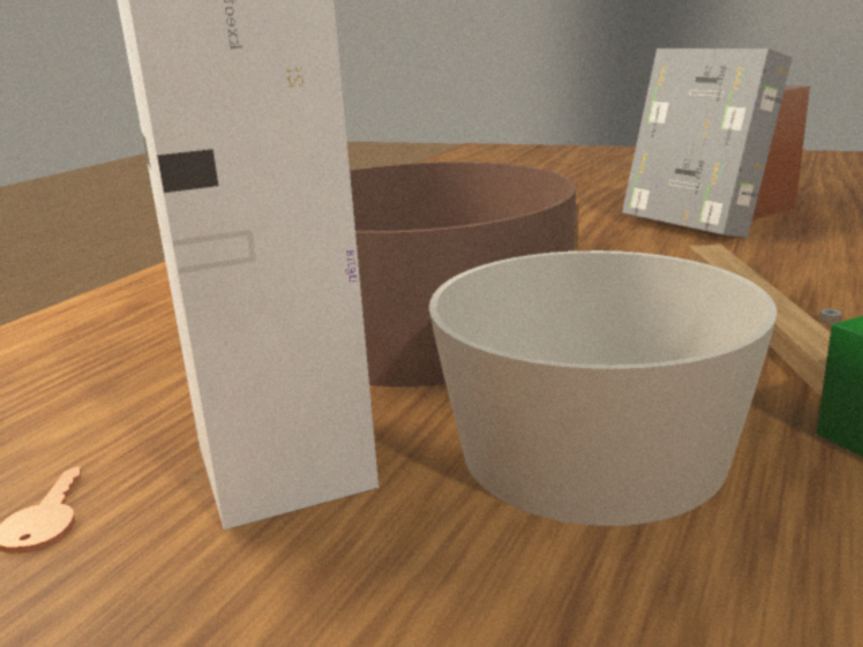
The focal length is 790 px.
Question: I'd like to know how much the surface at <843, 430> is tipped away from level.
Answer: about 90 deg

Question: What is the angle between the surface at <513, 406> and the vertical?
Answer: about 9 deg

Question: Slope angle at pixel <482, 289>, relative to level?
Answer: about 82 deg

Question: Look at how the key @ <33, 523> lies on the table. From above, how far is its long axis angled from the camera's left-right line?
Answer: about 88 deg

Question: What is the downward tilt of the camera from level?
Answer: about 21 deg

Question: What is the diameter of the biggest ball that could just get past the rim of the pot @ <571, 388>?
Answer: about 12.1 cm

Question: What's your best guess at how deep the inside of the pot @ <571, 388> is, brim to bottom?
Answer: about 6.1 cm

